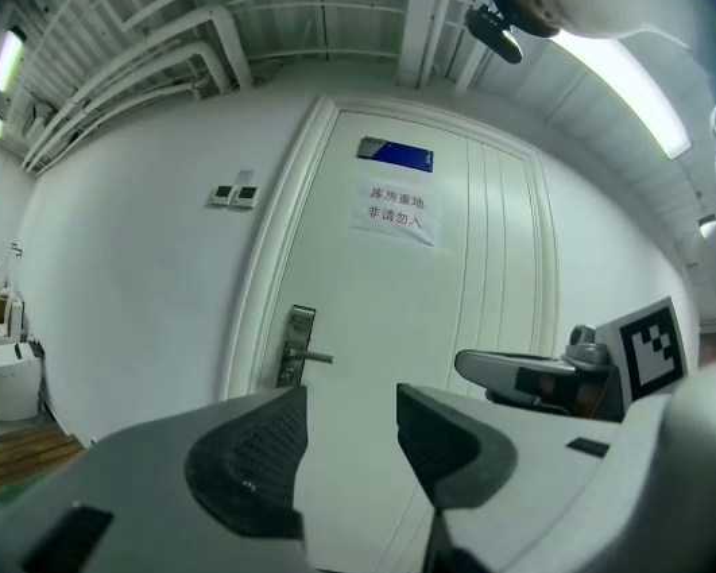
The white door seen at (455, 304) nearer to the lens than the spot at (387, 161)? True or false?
true
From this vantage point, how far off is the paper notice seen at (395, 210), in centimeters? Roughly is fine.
66 centimeters
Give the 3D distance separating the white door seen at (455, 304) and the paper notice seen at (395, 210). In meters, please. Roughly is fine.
0.36 meters
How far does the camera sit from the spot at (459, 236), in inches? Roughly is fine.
25 inches
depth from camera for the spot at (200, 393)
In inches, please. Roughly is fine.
21 inches
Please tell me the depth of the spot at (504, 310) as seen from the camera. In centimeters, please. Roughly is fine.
60 centimeters
